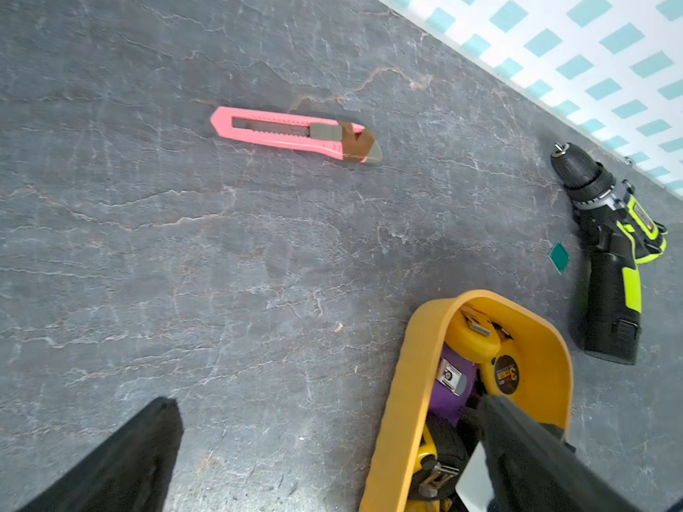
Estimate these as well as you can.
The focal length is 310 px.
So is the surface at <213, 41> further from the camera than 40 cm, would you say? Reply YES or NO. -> NO
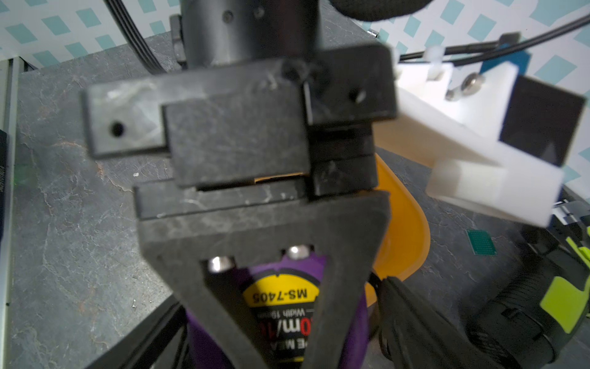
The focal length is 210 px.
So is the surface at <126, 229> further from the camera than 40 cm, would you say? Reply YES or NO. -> NO
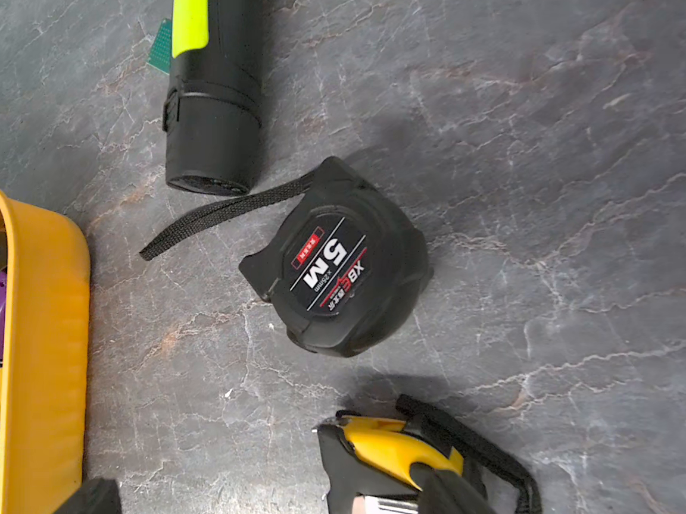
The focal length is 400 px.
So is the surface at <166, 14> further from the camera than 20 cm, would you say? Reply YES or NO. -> YES
